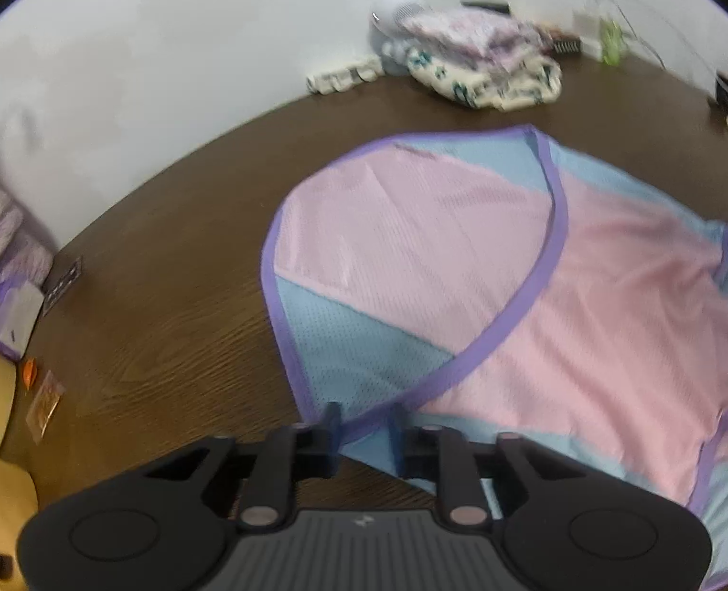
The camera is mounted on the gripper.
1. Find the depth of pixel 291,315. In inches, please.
8.7 inches from the camera.
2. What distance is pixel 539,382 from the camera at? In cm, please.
I'd say 16.1 centimeters.
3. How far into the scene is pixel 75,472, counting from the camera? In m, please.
Roughly 0.183 meters from the viewpoint.
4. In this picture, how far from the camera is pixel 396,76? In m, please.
It's roughly 0.443 meters from the lens.
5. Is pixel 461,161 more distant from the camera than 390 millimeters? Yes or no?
no
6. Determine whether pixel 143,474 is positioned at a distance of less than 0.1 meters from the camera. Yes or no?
yes
